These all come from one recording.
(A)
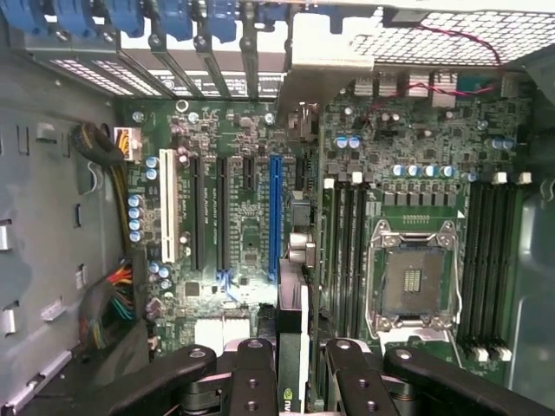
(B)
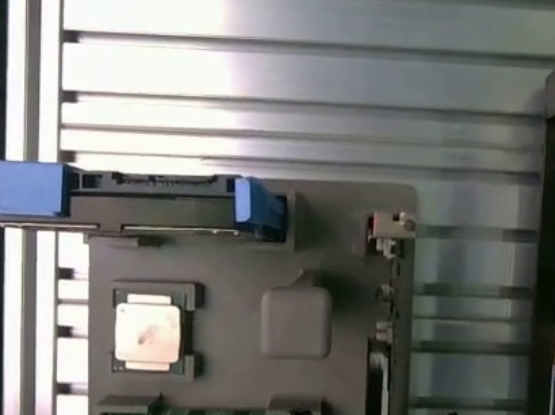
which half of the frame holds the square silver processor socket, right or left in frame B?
left
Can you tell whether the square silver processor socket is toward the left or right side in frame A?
right
